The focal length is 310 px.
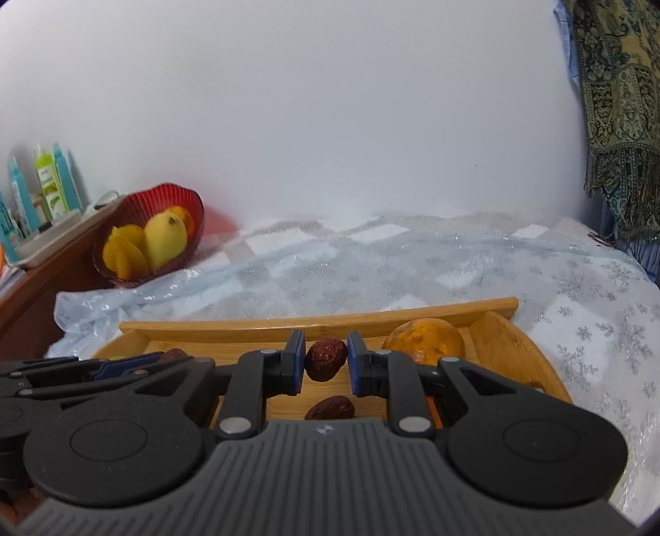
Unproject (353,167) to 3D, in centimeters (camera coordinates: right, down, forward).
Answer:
(4.4, -16.2, 50.2)

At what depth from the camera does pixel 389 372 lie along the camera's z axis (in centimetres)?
8.6

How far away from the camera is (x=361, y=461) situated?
0.047 meters

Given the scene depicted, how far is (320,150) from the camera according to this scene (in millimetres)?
495

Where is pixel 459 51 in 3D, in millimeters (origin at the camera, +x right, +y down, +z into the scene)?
(210, -336, 369)

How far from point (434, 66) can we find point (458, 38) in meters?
0.069

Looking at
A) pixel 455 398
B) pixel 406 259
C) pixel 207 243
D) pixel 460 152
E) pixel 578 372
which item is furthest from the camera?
pixel 207 243

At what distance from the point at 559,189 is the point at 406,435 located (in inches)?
23.59

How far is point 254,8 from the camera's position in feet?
1.216

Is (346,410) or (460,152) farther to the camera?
(460,152)

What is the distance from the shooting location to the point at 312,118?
46.9 centimetres

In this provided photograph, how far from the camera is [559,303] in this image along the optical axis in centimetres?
22.7

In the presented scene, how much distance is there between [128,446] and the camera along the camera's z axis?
4.2 cm

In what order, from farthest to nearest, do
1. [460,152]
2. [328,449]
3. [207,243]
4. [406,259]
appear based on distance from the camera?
1. [207,243]
2. [460,152]
3. [406,259]
4. [328,449]

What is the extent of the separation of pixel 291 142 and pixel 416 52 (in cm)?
25.9

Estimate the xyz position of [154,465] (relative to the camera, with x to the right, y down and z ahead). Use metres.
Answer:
(-0.031, 0.036, 0.039)

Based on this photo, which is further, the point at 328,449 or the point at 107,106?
the point at 107,106

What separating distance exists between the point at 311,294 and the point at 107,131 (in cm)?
60.9

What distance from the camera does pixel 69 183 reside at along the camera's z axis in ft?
1.731

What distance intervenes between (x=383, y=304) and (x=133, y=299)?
0.996ft

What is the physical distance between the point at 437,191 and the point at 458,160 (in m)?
0.068

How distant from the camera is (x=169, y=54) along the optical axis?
42.0 centimetres

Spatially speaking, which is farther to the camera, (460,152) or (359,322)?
(460,152)
